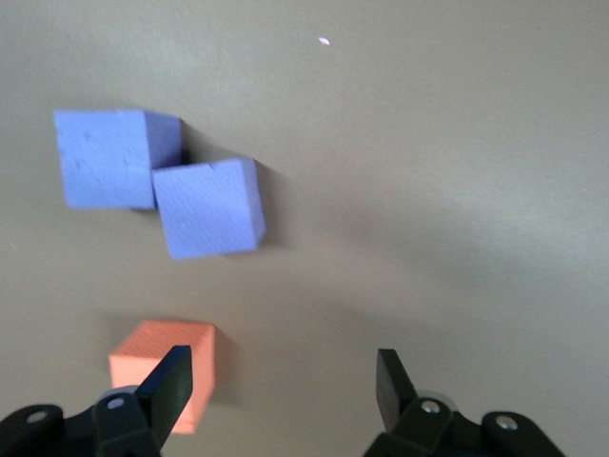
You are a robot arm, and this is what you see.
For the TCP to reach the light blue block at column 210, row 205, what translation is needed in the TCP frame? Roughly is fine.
Roughly 5 cm to the left, 7 cm up and 8 cm forward.
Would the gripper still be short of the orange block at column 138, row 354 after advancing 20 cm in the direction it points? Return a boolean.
false
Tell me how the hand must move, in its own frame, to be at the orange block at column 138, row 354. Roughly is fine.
The hand-frame displacement from the fingertips to the orange block at column 138, row 354 is 11 cm to the left, 4 cm down and 10 cm forward.
